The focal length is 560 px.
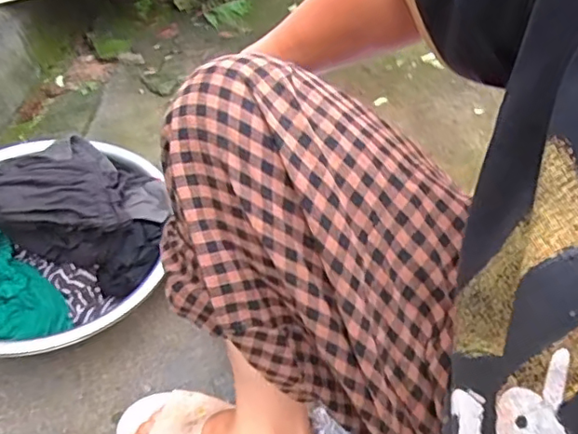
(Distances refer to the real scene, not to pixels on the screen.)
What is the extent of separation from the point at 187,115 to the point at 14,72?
995 millimetres

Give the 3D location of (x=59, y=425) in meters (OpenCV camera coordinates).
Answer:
(-0.293, 0.264, 0.723)

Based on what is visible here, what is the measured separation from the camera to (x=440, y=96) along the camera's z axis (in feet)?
4.202

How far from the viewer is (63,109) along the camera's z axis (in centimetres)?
122.8

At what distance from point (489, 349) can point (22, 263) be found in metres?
0.688

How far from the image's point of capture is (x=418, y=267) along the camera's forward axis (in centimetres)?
39.5

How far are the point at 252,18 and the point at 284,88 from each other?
123.2cm

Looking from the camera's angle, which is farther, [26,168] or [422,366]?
[26,168]

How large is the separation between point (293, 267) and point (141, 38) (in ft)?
3.964

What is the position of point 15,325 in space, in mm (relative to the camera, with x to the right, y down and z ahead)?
(-345, 136, 707)

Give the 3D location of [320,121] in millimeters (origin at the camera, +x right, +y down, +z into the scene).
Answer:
(22, -67, 387)

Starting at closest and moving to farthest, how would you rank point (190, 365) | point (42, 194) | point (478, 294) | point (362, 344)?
point (478, 294) → point (362, 344) → point (42, 194) → point (190, 365)

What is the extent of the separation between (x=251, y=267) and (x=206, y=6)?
130.7 cm

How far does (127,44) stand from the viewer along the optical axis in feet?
4.565

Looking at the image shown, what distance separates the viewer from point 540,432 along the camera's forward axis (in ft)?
0.670

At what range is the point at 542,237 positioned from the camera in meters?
0.223

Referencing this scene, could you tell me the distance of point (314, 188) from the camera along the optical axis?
37.1 centimetres

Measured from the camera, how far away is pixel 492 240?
29.0cm

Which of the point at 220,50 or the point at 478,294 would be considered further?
the point at 220,50

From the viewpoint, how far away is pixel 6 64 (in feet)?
3.862

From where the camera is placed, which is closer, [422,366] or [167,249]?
[422,366]

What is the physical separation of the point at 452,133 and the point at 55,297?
0.850 metres

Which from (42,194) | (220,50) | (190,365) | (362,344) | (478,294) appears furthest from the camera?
(220,50)
